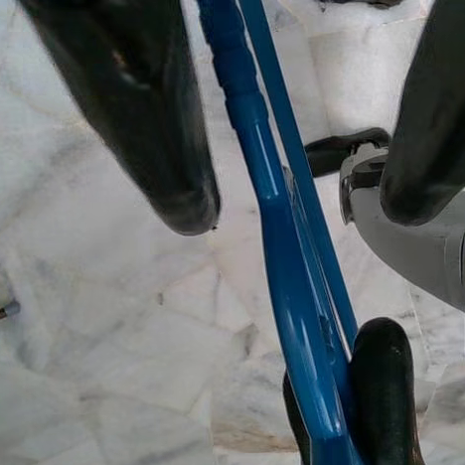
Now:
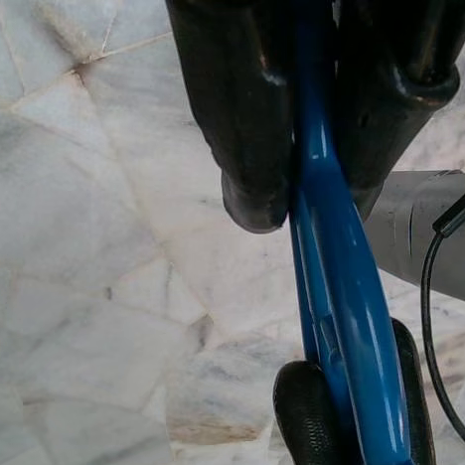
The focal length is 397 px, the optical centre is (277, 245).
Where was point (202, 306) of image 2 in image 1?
[248, 315]
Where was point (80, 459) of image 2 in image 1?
[130, 456]
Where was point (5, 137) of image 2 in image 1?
[72, 150]
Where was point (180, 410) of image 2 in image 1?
[224, 416]
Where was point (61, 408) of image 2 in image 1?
[113, 406]
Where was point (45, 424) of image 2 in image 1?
[98, 420]
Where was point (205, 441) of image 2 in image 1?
[247, 449]
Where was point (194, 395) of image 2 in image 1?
[238, 403]
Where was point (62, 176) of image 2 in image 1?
[121, 186]
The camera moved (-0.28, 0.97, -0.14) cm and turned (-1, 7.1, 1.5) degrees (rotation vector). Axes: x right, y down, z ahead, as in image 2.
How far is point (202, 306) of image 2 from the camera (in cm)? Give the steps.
Same point in image 1: (248, 315)
Lens distortion: small
Corrected for the turn = (248, 315) rotated by (1, -7.1, -1.5) degrees = (200, 310)
Disparity in y = 310 − 306 = 4 px, too small to triangulate
Depth by eye ≈ 95.1 cm
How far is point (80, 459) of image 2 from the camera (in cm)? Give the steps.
Same point in image 1: (130, 456)
Lens distortion: small
Corrected for the turn = (130, 456) rotated by (1, -7.1, -1.5) degrees = (79, 463)
Disparity in y = 463 − 459 = 4 px, too small to triangulate
Depth by eye ≈ 110.5 cm
